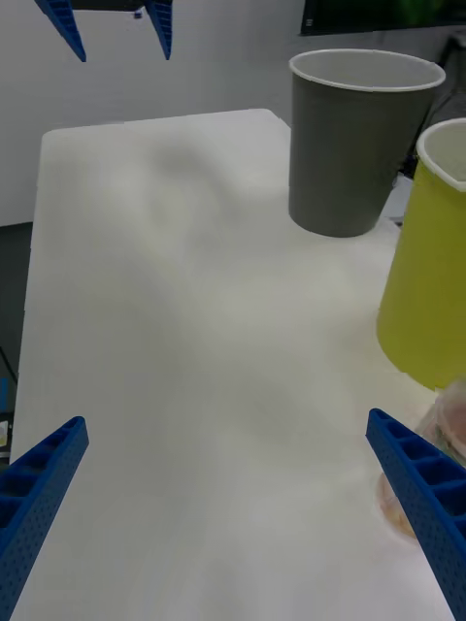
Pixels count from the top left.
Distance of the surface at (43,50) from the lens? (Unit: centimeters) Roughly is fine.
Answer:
Approximately 150 centimeters
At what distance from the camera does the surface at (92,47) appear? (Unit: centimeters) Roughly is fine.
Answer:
Approximately 154 centimeters
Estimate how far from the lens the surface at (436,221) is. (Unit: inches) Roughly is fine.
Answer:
Approximately 13 inches
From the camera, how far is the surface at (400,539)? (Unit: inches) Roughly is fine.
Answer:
Approximately 13 inches
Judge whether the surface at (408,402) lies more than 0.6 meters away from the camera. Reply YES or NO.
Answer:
NO
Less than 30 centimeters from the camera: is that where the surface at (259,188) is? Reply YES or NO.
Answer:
NO
